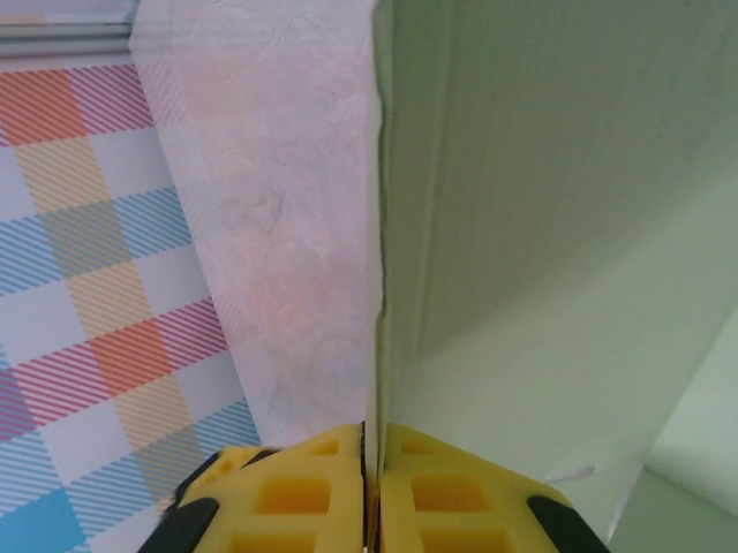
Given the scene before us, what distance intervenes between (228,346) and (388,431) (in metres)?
0.602

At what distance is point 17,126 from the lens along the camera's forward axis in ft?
1.830

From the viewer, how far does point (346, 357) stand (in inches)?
13.67

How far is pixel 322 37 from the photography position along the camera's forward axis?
0.245m

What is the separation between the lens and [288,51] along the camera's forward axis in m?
0.276

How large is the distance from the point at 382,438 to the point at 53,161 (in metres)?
0.666

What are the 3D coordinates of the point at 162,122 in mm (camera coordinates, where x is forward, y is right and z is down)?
(557, -250, -193)

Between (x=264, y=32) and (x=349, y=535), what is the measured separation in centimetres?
31.1

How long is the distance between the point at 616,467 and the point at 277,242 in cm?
30.1

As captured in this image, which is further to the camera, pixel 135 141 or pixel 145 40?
pixel 135 141

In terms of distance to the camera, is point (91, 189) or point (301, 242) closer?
point (301, 242)

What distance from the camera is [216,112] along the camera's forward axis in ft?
1.322

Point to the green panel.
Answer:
(554, 230)

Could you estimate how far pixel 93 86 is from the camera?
599mm

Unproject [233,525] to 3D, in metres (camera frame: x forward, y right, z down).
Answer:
(0.057, -0.016, 0.031)

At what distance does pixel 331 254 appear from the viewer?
31.5cm

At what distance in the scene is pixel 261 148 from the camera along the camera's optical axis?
1.157 feet

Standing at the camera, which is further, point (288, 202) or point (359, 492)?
point (288, 202)
